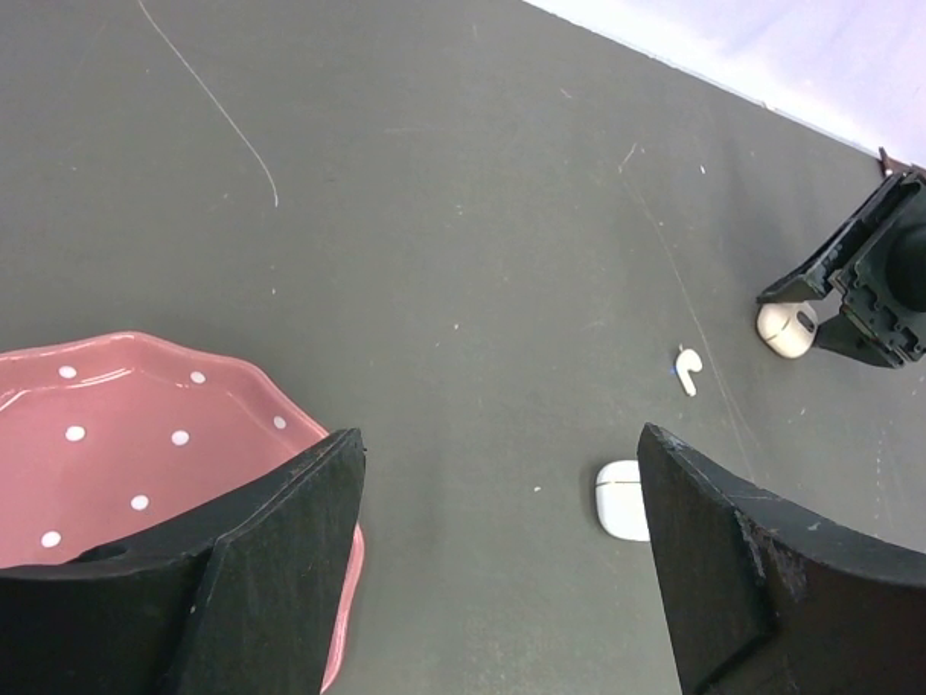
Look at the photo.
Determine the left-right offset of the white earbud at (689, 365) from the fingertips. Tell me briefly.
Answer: Estimate: 5.2 inches to the right.
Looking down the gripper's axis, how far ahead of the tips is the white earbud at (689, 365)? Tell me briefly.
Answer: Around 7.3 inches forward.
